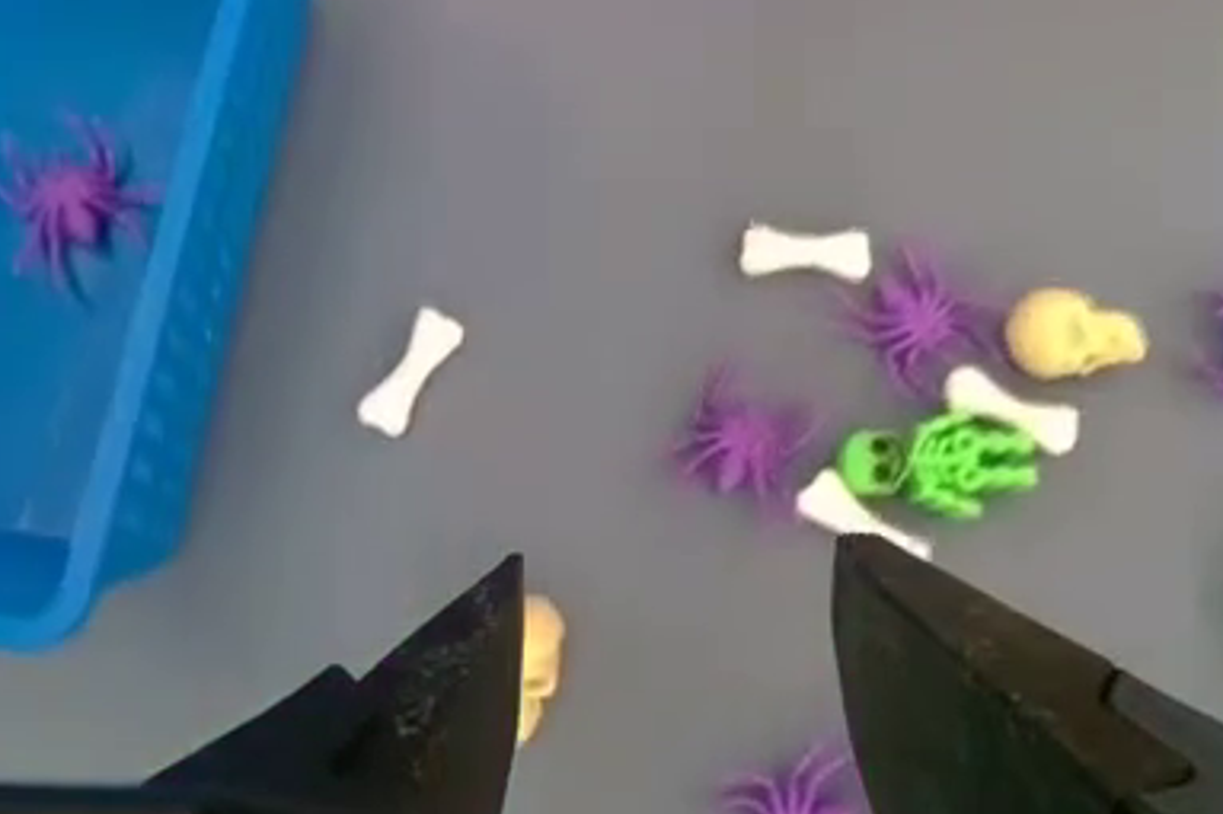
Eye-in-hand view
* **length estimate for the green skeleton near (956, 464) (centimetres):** 3.4
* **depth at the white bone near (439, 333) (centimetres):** 19.3
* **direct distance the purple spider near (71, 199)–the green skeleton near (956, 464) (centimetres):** 17.2
